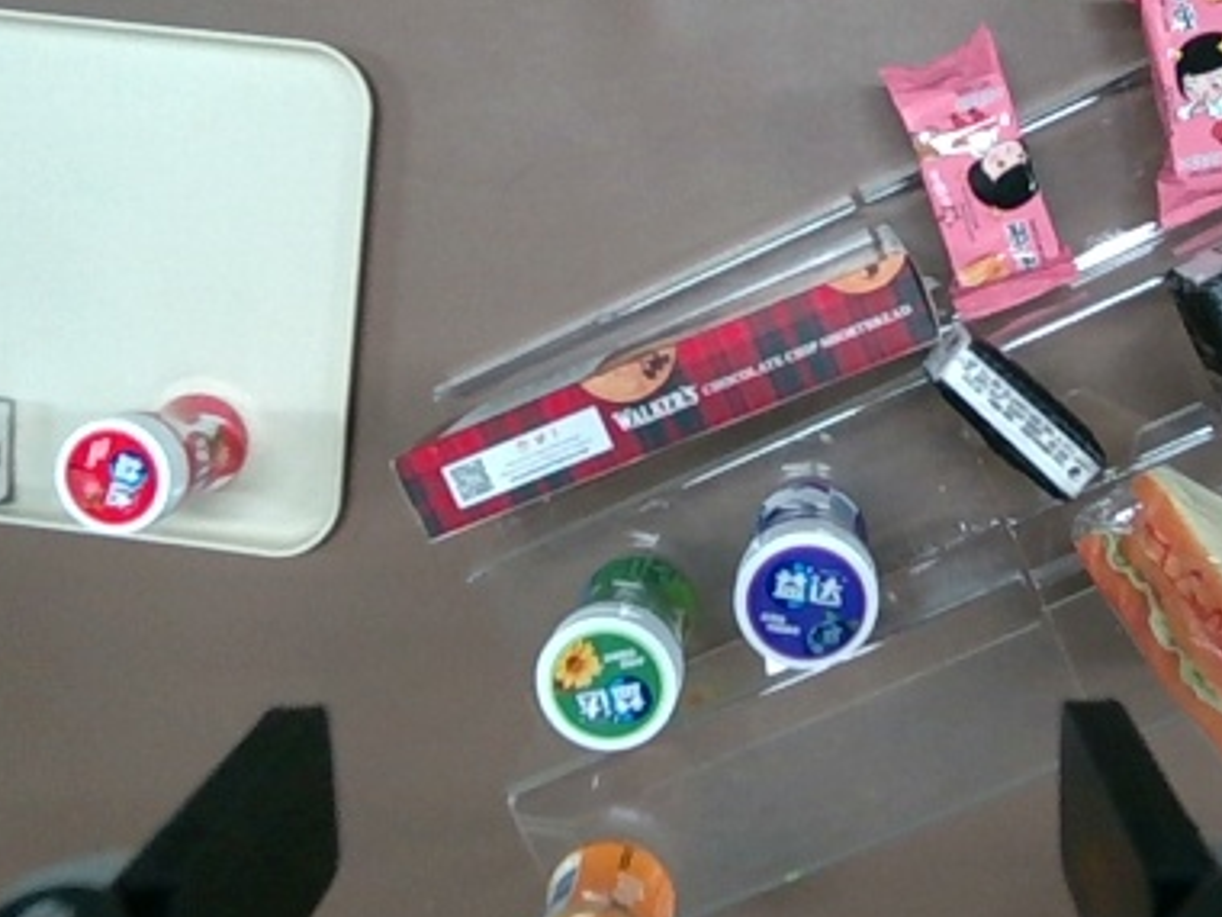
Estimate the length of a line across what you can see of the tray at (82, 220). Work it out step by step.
True size ≈ 26.9 cm
Edges: (13, 523), (66, 17)
Apparent size = sqrt((66 - 13)^2 + (523 - 17)^2) = 509 px
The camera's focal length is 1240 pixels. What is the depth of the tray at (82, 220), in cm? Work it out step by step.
Depth = focal length * true size / apparent size = 1240 * 26.9 / 509 = 65.5 cm
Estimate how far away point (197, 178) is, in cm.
63.6
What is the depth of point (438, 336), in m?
0.637
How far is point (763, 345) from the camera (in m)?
0.519
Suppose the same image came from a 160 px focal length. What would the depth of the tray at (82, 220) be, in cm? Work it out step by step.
Depth = focal length * true size / apparent size = 160 * 26.9 / 509 = 8.5 cm
